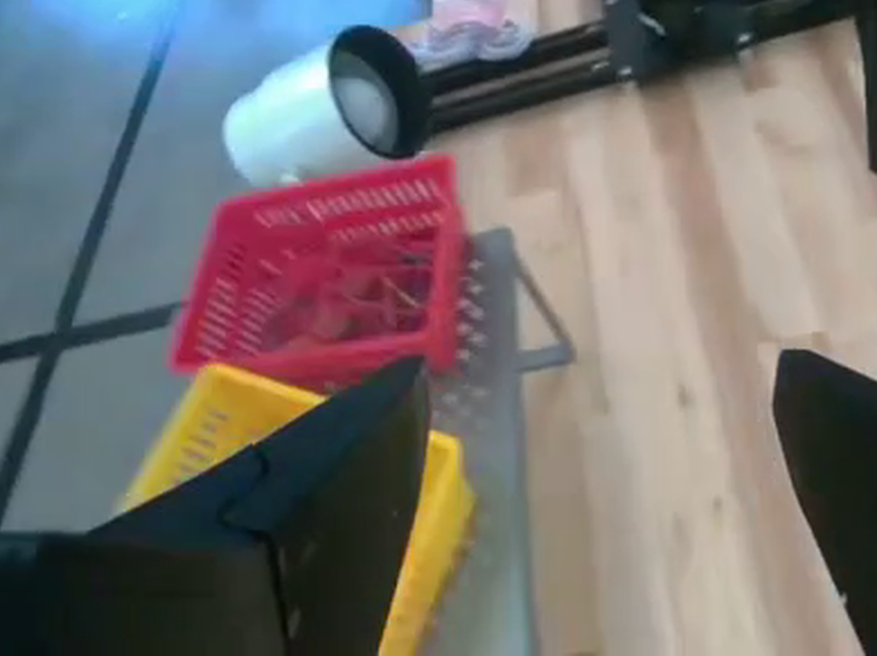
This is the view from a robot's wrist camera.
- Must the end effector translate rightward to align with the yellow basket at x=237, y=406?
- No.
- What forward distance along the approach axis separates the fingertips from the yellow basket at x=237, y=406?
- 22.1 cm or so.
